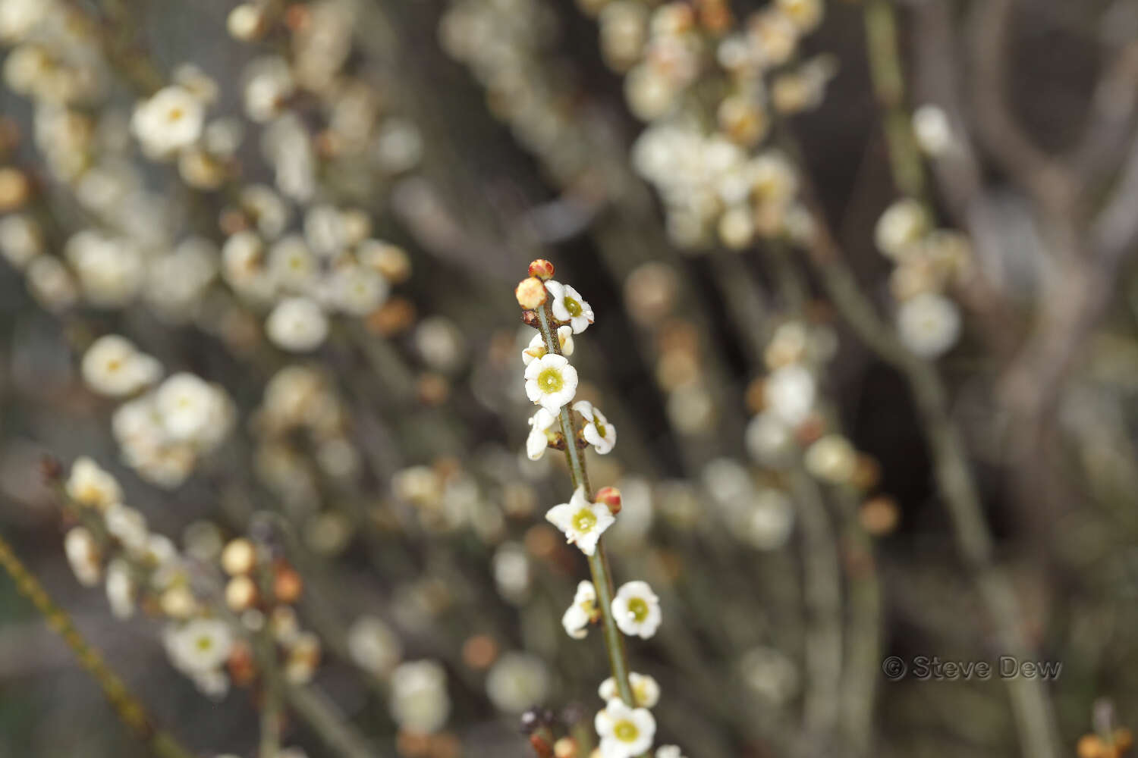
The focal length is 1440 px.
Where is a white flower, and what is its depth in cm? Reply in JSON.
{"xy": [117, 366], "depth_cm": 12.7}
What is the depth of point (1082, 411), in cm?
17.4
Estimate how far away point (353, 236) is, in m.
0.12
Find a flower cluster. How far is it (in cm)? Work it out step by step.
Pixel: (923, 275)
Edge pixels: (908, 198), (937, 357)
Apparent size = √((937 − 908)² + (357 − 198)²) = 162 px
Real size ≈ 1.5 cm
Depth = focal length × real size ÷ apparent size = 1440 × 1.5 ÷ 162 = 13.3 cm
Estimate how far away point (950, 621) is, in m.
0.17
